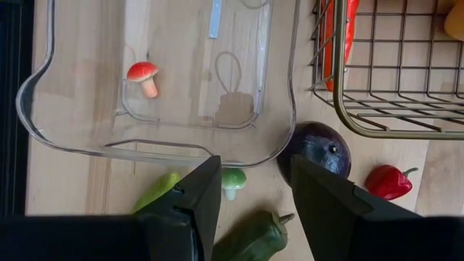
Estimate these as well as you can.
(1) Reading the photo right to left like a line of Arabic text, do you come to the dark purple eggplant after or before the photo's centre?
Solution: Before
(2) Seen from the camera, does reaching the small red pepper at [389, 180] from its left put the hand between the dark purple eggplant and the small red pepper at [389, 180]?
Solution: Yes
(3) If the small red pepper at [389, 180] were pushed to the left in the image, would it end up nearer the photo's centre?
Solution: Yes
